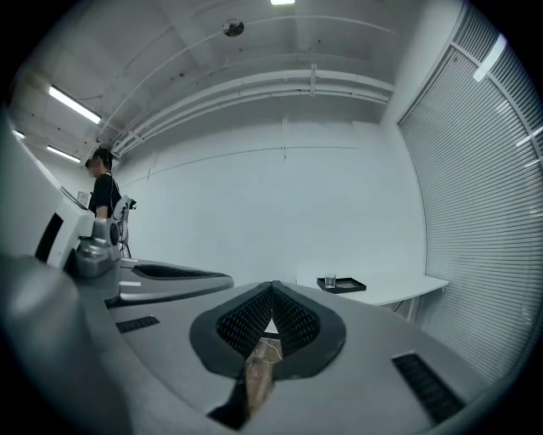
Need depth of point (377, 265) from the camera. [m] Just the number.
0.998
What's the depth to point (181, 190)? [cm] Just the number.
148.1
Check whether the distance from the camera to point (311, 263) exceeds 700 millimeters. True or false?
True.
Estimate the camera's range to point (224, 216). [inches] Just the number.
51.9
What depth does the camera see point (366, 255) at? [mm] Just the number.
1034
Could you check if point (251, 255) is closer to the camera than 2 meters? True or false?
True.
